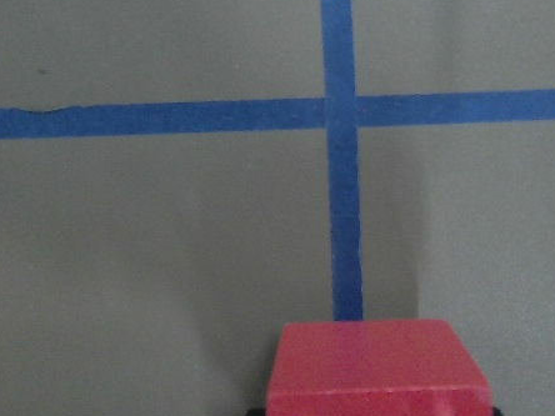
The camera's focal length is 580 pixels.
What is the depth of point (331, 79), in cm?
18.8
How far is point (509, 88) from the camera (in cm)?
18.9
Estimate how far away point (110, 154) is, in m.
0.189
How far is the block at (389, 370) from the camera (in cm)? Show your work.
Actual span ≈ 5.1 cm
Endpoints: (273, 370), (480, 370)
Span in the image = 480 - 273 = 207 px
Distance = focal length × actual span / span in the image = 580 × 5.1 / 207 = 14.3 cm
